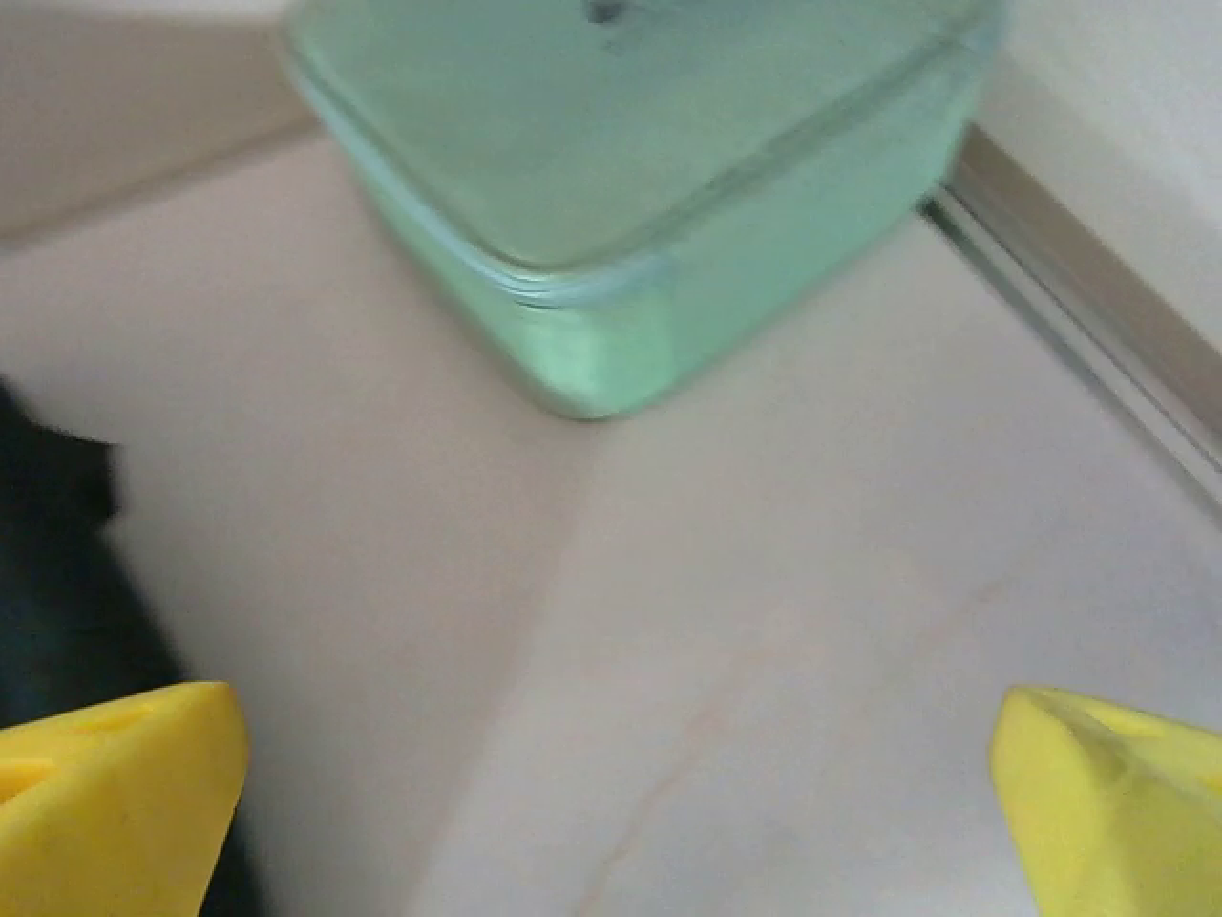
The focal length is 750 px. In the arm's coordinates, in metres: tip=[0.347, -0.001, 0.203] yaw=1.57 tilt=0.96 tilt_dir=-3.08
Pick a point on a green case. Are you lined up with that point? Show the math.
Green case: at (650, 172)
Where the gripper would land, going straight down: (664, 813)
Error right in the picture: about 0.005 m
Error up in the picture: about 0.199 m
Picture right, in the arm's axes = (cos(yaw), sin(yaw)) = (cos(1.57), sin(1.57)) = (0.001, 1.000)
Picture up, in the arm's axes = (-sin(yaw), cos(yaw)) = (-1.000, 0.001)
Move = error right * picture right + error up * picture up = 0.005 * (0.001, 1.000) + 0.199 * (-1.000, 0.001) = (-0.199, 0.005) m
Target = tip + move = (0.347, -0.001) + (-0.199, 0.005) = (0.148, 0.004) m
Length of the move = sqrt((-0.199)^2 + 0.005^2) = 0.199 m
Lined up (within 0.02 m)? 0.199 >= 0.02, so no
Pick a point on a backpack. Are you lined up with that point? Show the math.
Backpack: at (42, 574)
Where the gripper would land, going straight down: (664, 813)
Error right in the picture: about -0.222 m
Error up in the picture: about 0.075 m
Picture right, in the arm's axes = (cos(yaw), sin(yaw)) = (cos(1.57), sin(1.57)) = (0.001, 1.000)
Picture up, in the arm's axes = (-sin(yaw), cos(yaw)) = (-1.000, 0.001)
Move = error right * picture right + error up * picture up = -0.222 * (0.001, 1.000) + 0.075 * (-1.000, 0.001) = (-0.075, -0.222) m
Target = tip + move = (0.347, -0.001) + (-0.075, -0.222) = (0.272, -0.223) m
Length of the move = sqrt((-0.075)^2 + (-0.222)^2) = 0.234 m
Lined up (within 0.02 m)? 0.234 >= 0.02, so no
